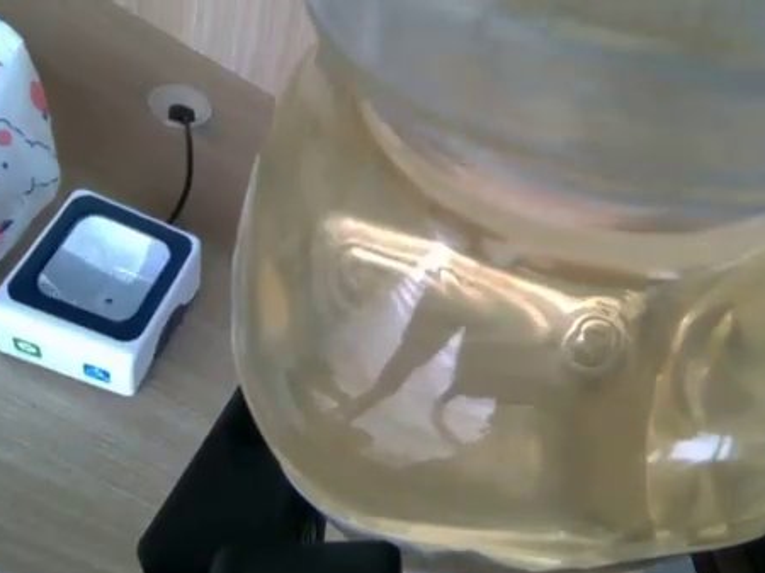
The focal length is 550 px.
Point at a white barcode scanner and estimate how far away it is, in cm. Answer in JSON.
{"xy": [85, 308], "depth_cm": 35.9}
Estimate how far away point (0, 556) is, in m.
0.318
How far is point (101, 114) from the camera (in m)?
0.508
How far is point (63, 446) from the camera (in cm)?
36.0
